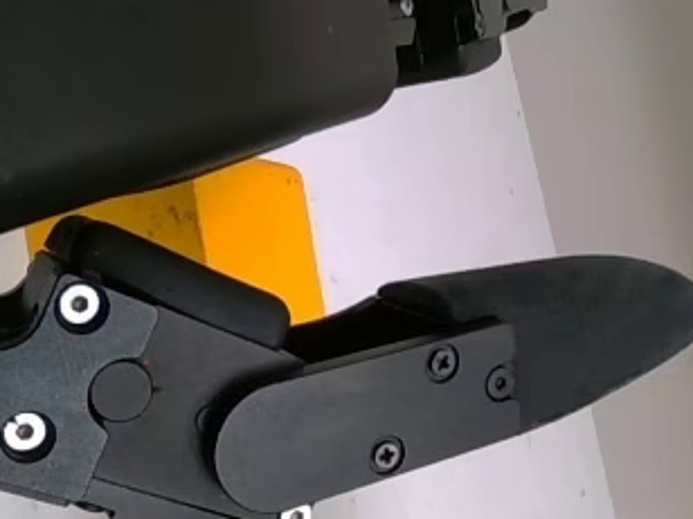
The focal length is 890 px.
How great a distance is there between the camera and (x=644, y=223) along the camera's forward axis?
2.403 ft

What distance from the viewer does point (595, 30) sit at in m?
0.703

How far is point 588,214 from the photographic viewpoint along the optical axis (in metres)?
0.734

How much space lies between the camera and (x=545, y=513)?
0.491m

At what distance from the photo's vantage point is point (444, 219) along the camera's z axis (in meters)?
0.485

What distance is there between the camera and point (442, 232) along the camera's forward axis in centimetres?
47.7

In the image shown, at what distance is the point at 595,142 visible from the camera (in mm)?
720

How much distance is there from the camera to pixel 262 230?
0.207 meters
